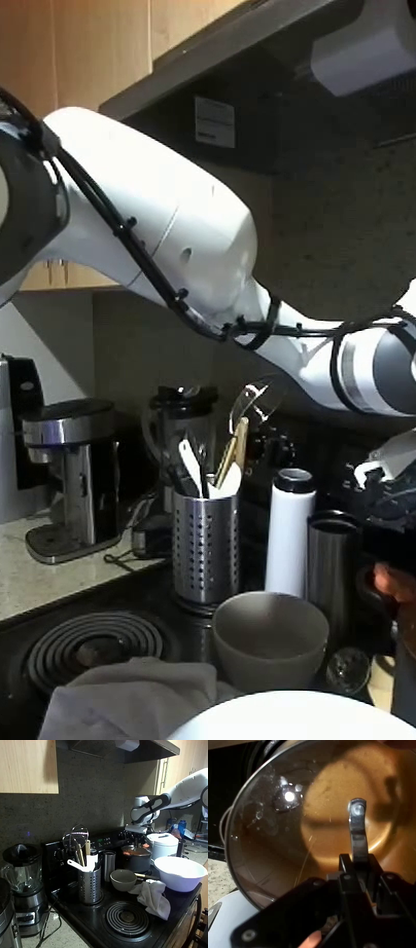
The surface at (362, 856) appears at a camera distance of 0.154 metres.
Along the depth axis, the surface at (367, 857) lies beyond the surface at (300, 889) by 0.040 metres.
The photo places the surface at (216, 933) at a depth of 0.346 metres.
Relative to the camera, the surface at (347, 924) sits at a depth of 0.083 metres.
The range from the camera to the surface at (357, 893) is 0.103 metres.
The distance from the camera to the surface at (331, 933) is 0.087 metres.
